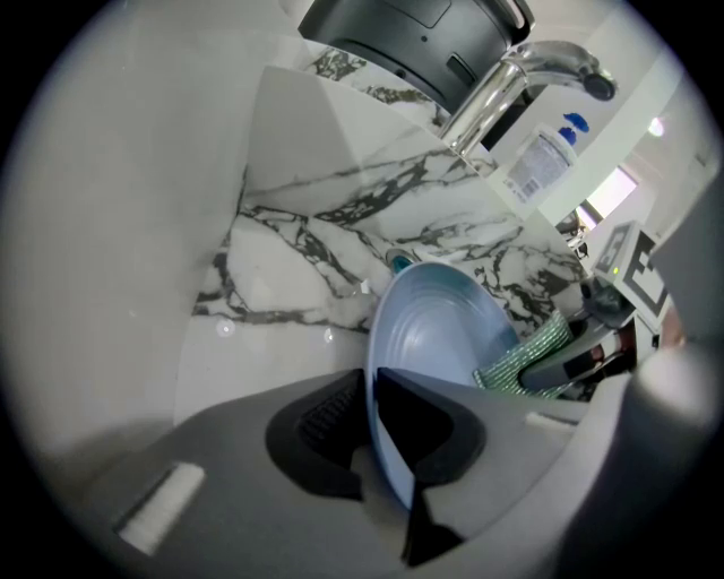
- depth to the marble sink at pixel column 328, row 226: 184 mm
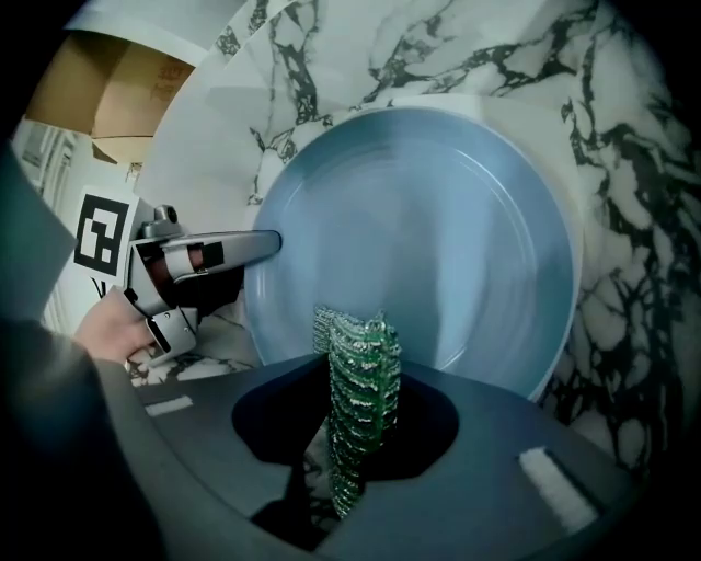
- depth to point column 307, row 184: 149 mm
